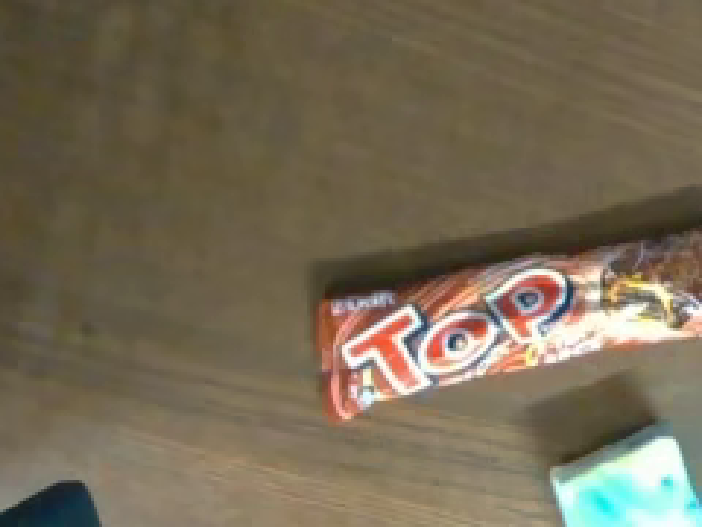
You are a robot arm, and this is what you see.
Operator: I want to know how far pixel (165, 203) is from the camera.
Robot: Roughly 40.5 cm
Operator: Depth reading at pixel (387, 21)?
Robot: Roughly 39.3 cm
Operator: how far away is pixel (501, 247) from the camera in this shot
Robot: Roughly 39.5 cm
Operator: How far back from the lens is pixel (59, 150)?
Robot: Roughly 40.7 cm
